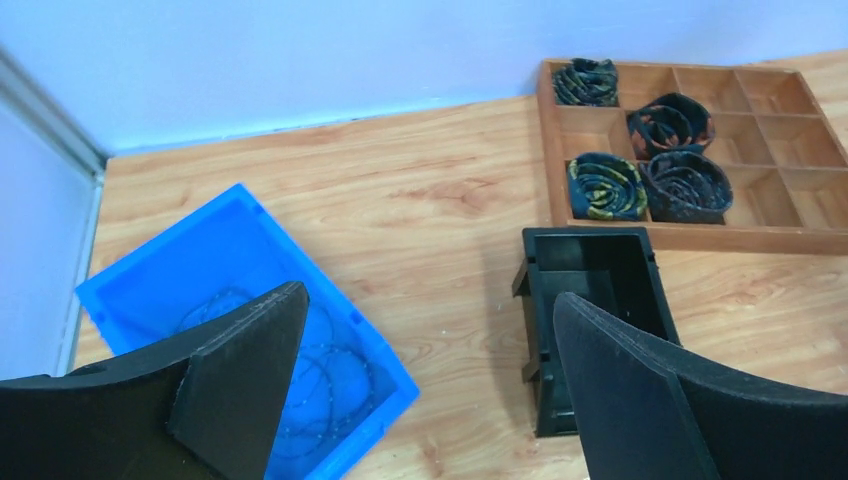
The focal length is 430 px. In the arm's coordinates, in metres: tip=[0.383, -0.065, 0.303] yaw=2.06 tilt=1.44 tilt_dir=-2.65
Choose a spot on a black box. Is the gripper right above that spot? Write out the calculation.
Black box: pixel (593, 262)
Where the gripper would land: (431, 434)
Offset right in the picture ≈ 0.168 m
Offset up in the picture ≈ 0.168 m
Picture right, in the arm's axes = (cos(yaw), sin(yaw)) = (cos(2.06), sin(2.06)) = (-0.470, 0.883)
Picture up, in the arm's axes = (-sin(yaw), cos(yaw)) = (-0.883, -0.470)
Move = offset right × picture right + offset up × picture up = 0.168 × (-0.470, 0.883) + 0.168 × (-0.883, -0.470) = (-0.227, 0.069) m
Target = tip + move = (0.383, -0.065) + (-0.227, 0.069) = (0.156, 0.004) m
Distance to move = √((-0.227)² + 0.069²) = 0.237 m
Lined up (within 0.02 m)? 0.237 ≥ 0.02, so no
